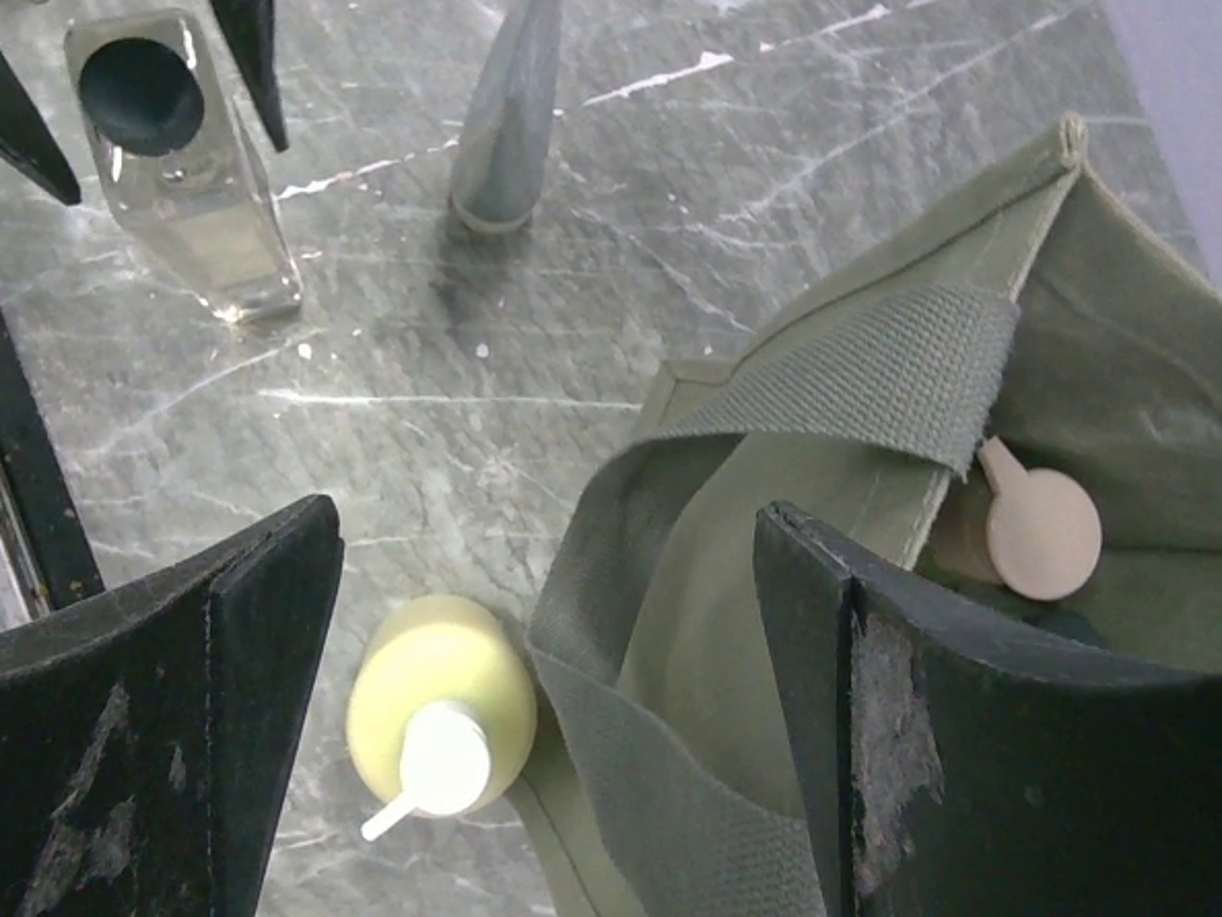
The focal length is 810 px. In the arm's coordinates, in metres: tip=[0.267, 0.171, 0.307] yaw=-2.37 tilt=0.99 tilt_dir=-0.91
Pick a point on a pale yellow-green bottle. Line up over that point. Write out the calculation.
Pale yellow-green bottle: pixel (442, 711)
Where the gripper would land: (477, 497)
Gap right in the picture ~ -0.019 m
Gap up in the picture ~ -0.076 m
Picture right, in the arm's axes = (cos(yaw), sin(yaw)) = (cos(-2.37), sin(-2.37)) = (-0.717, -0.697)
Picture up, in the arm's axes = (-sin(yaw), cos(yaw)) = (0.697, -0.717)
Move = gap right * picture right + gap up * picture up = -0.019 * (-0.717, -0.697) + (-0.076) * (0.697, -0.717) = (-0.039, 0.068) m
Target = tip + move = (0.267, 0.171) + (-0.039, 0.068) = (0.228, 0.239) m
Length of the move = sqrt((-0.039)**2 + 0.068**2) = 0.078 m
Already lined up (within 0.02 m)? 0.078 >= 0.02, so no
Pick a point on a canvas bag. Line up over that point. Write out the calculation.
Canvas bag: pixel (835, 421)
Where the gripper would land: (477, 497)
Gap right in the picture ~ 0.059 m
Gap up in the picture ~ 0.018 m
Picture right, in the arm's axes = (cos(yaw), sin(yaw)) = (cos(-2.37), sin(-2.37)) = (-0.717, -0.697)
Picture up, in the arm's axes = (-sin(yaw), cos(yaw)) = (0.697, -0.717)
Move = gap right * picture right + gap up * picture up = 0.059 * (-0.717, -0.697) + 0.018 * (0.697, -0.717) = (-0.030, -0.054) m
Target = tip + move = (0.267, 0.171) + (-0.030, -0.054) = (0.237, 0.117) m
Length of the move = sqrt((-0.030)**2 + (-0.054)**2) = 0.062 m
Already lined up (within 0.02 m)? 0.062 >= 0.02, so no
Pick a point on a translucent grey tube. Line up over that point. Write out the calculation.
Translucent grey tube: pixel (510, 118)
Where the gripper would land: (477, 497)
Gap right in the picture ~ 0.000 m
Gap up in the picture ~ 0.139 m
Picture right, in the arm's axes = (cos(yaw), sin(yaw)) = (cos(-2.37), sin(-2.37)) = (-0.717, -0.697)
Picture up, in the arm's axes = (-sin(yaw), cos(yaw)) = (0.697, -0.717)
Move = gap right * picture right + gap up * picture up = 0.000 * (-0.717, -0.697) + 0.139 * (0.697, -0.717) = (0.097, -0.100) m
Target = tip + move = (0.267, 0.171) + (0.097, -0.100) = (0.364, 0.071) m
Length of the move = sqrt(0.097**2 + (-0.100)**2) = 0.139 m
Already lined up (within 0.02 m)? 0.139 >= 0.02, so no
